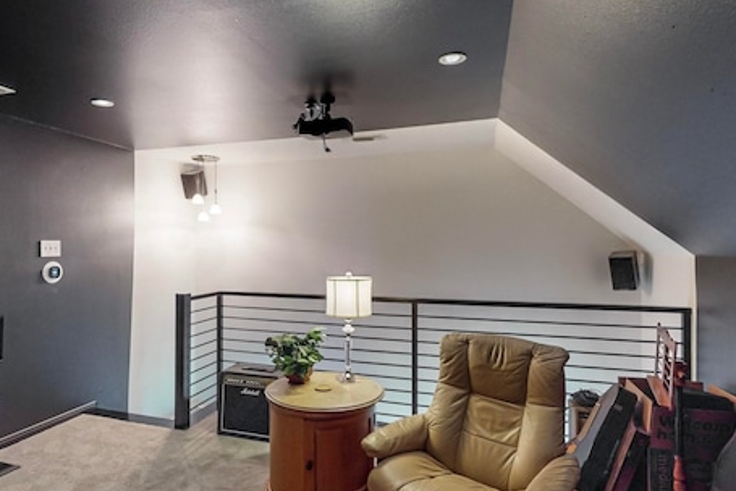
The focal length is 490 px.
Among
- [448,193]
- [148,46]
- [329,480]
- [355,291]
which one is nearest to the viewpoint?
[148,46]

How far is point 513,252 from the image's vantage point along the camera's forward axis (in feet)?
16.3

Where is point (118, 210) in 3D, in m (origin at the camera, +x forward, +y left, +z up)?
(4.38, 2.34, 0.33)

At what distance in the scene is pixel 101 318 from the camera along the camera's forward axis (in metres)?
4.20

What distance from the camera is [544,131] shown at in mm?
3039

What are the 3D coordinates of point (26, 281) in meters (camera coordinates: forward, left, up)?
(3.50, 2.61, -0.28)

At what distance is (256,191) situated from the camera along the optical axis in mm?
5642

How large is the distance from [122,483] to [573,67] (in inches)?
130

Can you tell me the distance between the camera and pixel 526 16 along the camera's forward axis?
1.83 metres

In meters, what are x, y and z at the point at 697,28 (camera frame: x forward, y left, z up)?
(1.20, -0.76, 0.50)

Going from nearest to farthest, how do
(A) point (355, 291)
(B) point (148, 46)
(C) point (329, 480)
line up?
(B) point (148, 46) → (C) point (329, 480) → (A) point (355, 291)

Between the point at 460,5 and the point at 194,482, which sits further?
the point at 194,482

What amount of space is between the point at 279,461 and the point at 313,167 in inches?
137

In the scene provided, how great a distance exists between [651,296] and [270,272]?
3.75 metres

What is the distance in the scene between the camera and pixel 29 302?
353 centimetres

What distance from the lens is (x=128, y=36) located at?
1974 mm

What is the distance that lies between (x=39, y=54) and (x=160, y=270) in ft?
10.3

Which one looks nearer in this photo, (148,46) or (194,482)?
(148,46)

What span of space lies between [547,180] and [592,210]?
0.47 m

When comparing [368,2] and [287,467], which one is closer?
[368,2]

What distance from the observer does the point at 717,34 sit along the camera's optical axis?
1.18 meters

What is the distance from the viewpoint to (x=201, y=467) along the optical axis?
316 cm

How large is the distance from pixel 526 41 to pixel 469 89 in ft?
2.59
